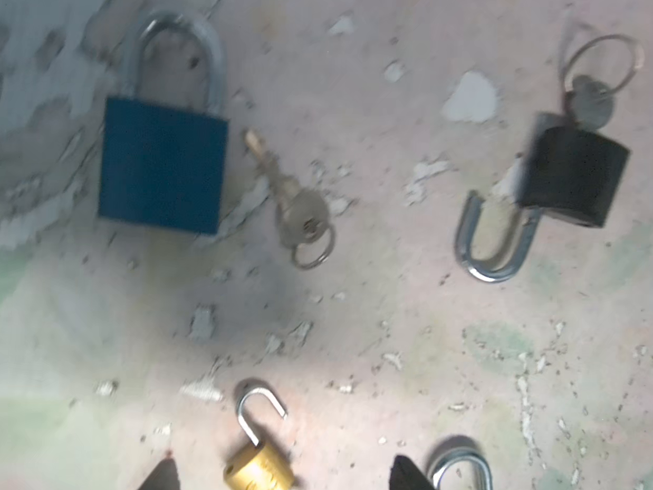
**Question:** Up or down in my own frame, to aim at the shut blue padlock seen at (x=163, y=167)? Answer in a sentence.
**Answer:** To point straight at the shut blue padlock seen at (x=163, y=167), the robot's hand shifts in its camera picture up.

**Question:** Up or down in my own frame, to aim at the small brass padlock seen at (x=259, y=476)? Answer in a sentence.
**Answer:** To point straight at the small brass padlock seen at (x=259, y=476), the robot's hand shifts in its camera picture down.

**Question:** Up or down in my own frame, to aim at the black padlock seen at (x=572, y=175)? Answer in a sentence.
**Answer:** To point straight at the black padlock seen at (x=572, y=175), the robot's hand shifts in its camera picture up.

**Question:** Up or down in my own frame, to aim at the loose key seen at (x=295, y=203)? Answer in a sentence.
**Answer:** To point straight at the loose key seen at (x=295, y=203), the robot's hand shifts in its camera picture up.

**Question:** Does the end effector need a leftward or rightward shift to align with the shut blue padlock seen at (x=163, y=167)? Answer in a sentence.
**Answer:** Relative to my fingers, the shut blue padlock seen at (x=163, y=167) is on my left.

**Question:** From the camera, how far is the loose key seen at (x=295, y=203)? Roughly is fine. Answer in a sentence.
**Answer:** In this image, the depth of the loose key seen at (x=295, y=203) is roughly 5 inches.

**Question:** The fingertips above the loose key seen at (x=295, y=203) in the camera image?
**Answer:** No.

